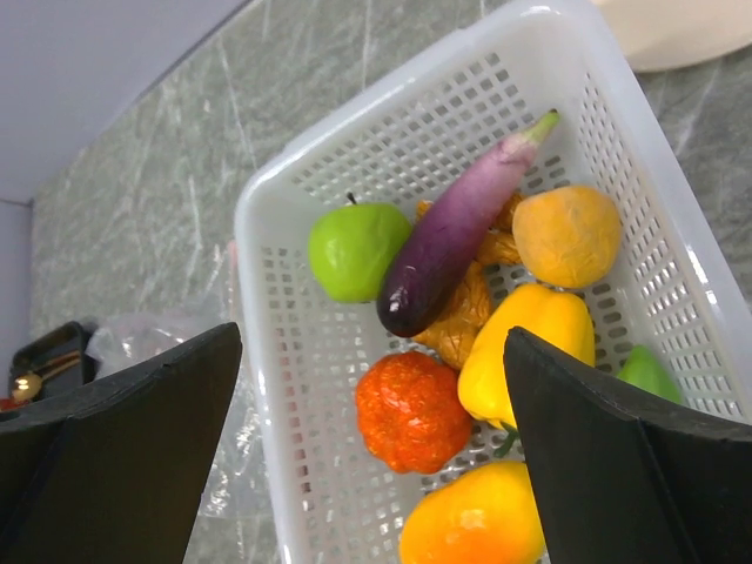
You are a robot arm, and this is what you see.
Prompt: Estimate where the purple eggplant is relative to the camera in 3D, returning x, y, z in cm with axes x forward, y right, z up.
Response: (28.6, 2.6, 0.5)

